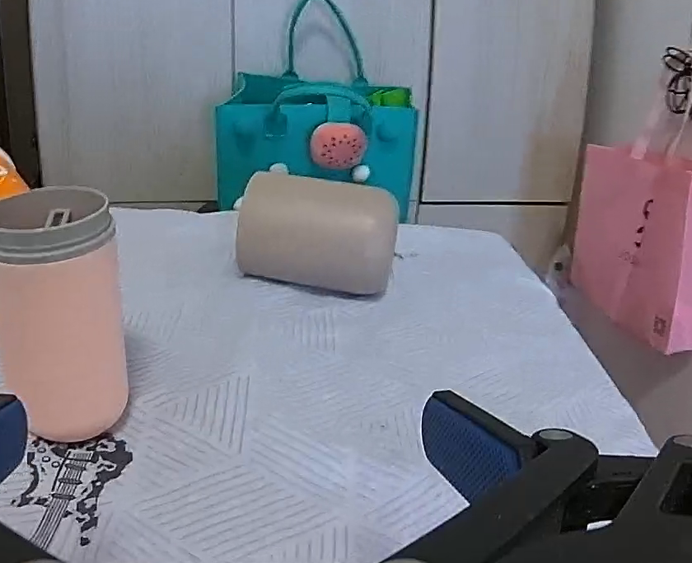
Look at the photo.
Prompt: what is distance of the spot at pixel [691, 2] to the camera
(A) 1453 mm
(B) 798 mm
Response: B

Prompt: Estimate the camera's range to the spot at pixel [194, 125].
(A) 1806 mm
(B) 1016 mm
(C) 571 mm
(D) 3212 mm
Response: B

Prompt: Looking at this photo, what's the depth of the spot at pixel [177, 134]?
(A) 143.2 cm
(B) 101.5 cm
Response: B

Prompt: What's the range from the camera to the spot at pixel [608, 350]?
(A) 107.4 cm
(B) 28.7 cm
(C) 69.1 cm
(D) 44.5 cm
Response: A

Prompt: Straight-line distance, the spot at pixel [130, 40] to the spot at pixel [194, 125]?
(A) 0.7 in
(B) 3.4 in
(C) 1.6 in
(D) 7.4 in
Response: D

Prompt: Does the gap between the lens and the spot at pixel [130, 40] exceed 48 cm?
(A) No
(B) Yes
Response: B

